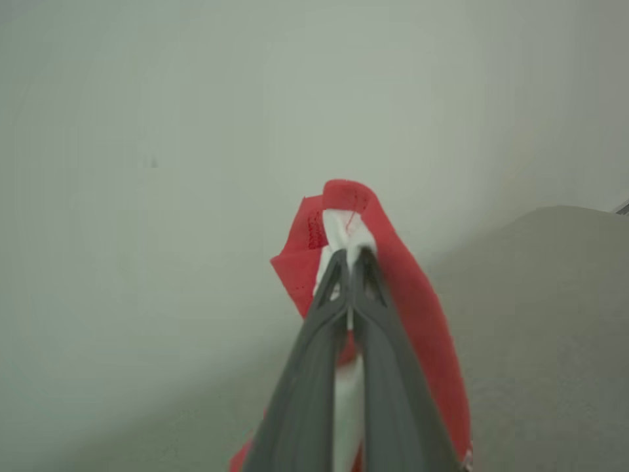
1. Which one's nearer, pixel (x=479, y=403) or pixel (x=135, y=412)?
pixel (x=479, y=403)
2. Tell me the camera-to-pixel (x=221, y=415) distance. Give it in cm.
36.2 centimetres
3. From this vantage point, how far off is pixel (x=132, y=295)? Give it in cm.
45.9 centimetres
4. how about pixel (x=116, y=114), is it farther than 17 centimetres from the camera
yes
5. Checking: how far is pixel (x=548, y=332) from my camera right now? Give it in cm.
33.1 centimetres
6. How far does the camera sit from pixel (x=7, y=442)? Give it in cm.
43.5 centimetres
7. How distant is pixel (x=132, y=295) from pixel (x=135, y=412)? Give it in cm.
19.0 centimetres
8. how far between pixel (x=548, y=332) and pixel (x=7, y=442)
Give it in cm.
71.4 centimetres
